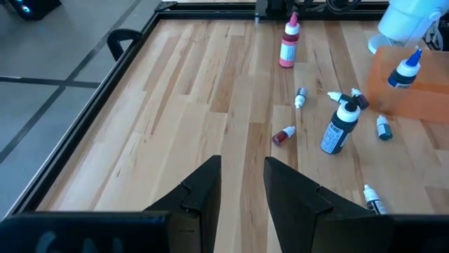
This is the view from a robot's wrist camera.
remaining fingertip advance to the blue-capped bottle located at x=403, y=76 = 0.273m
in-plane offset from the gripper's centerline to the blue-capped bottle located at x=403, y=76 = 0.274m right / 0.010m up
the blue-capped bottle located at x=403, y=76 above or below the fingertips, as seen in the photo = above
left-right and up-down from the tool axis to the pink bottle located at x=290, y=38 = 0.121m right / 0.071m up
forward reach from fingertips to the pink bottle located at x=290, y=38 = 0.405m
